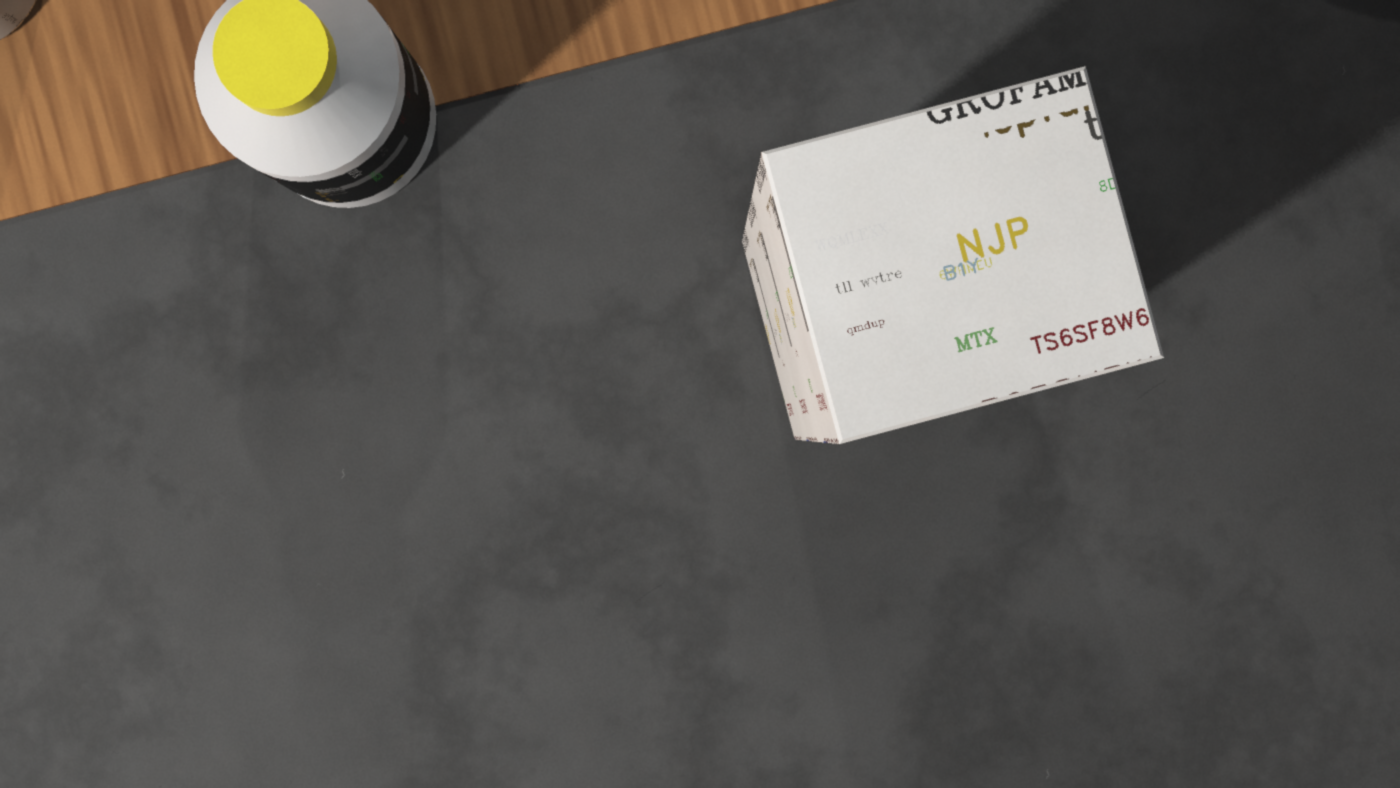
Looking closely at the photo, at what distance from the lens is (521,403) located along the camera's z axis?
660 mm

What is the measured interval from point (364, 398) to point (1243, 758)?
298 mm

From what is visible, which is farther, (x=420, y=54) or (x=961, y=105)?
(x=420, y=54)

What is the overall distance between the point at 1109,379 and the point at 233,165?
0.283 meters

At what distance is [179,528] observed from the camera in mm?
659

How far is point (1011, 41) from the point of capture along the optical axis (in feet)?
2.172

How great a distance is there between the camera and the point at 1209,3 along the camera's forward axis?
26.07 inches

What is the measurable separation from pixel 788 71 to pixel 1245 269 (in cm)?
15.6

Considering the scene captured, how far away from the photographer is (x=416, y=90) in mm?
613

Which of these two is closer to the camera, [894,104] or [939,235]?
[939,235]

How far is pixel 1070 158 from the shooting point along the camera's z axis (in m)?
0.447

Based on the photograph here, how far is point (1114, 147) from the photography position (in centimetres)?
66.1

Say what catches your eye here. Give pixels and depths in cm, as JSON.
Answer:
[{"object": "bottle", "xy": [316, 97], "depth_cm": 55.1}]

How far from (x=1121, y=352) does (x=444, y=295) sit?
274 mm

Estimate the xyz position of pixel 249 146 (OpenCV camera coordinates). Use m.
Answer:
(-0.122, -0.067, 0.572)

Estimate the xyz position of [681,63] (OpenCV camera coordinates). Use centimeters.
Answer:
(-0.6, -10.4, 66.2)

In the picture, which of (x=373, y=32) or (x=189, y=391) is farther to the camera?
(x=189, y=391)

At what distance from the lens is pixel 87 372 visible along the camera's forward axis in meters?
0.660
